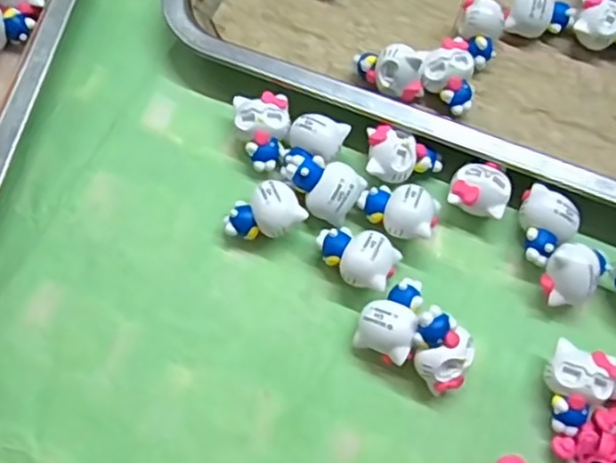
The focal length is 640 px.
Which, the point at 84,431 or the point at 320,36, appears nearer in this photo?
the point at 84,431

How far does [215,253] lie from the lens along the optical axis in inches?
11.23

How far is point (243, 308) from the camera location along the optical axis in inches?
10.91

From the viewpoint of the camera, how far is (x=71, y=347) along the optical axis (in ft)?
0.881

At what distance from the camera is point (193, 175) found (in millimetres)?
299

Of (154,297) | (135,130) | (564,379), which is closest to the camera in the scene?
(564,379)

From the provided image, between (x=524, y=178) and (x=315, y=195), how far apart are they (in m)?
0.094

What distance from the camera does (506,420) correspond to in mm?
261

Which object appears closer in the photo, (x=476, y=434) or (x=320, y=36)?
(x=476, y=434)

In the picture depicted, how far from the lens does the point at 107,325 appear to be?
10.73 inches

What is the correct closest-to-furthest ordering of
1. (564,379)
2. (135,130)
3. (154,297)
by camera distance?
(564,379) < (154,297) < (135,130)

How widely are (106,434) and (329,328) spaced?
0.099m

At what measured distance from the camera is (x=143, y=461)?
25.2 centimetres

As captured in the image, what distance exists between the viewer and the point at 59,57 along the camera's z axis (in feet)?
1.061

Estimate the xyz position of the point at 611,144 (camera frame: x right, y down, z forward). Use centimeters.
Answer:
(14.6, -4.2, 31.0)

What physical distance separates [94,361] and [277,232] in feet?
0.304

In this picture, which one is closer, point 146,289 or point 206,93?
point 146,289

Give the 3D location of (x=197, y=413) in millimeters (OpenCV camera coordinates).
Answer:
(-45, 74, 260)

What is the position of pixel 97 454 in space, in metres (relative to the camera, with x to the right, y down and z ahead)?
(-0.083, 0.087, 0.252)

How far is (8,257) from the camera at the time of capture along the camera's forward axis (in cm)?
28.0

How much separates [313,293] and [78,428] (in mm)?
109

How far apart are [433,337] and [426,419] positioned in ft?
0.120

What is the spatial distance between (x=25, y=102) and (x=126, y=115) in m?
0.045
